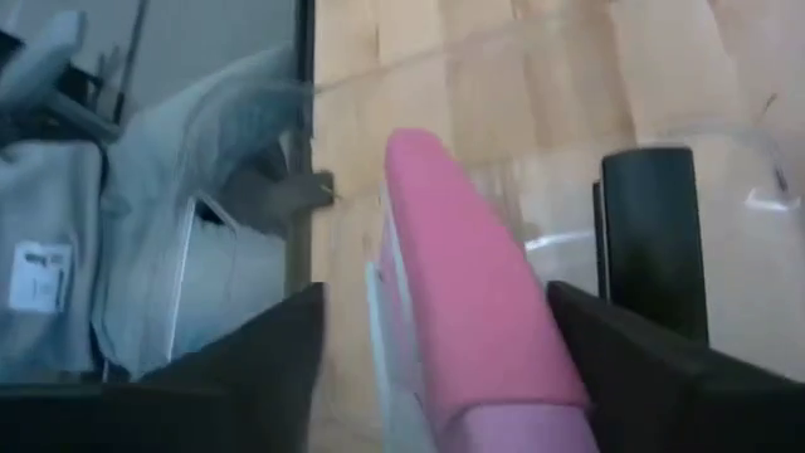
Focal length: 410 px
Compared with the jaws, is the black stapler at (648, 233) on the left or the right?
Pretty sure it's right.
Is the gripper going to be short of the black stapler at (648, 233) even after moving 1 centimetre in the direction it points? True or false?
true
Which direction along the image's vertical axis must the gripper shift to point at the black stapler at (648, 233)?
Up, toward the black stapler at (648, 233).
